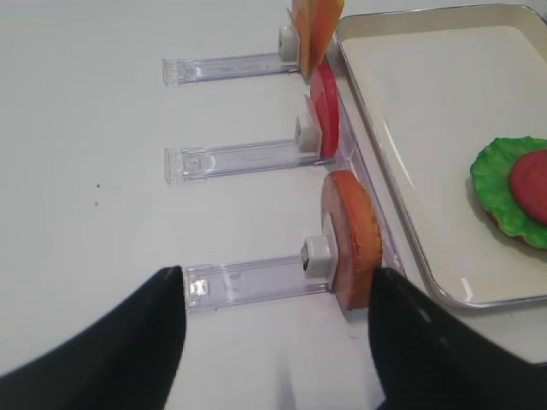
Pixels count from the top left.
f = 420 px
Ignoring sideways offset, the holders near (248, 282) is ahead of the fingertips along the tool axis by 18 centimetres.
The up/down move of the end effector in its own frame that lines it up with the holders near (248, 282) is 12 centimetres down.
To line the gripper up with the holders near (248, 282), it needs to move 2 centimetres to the left.
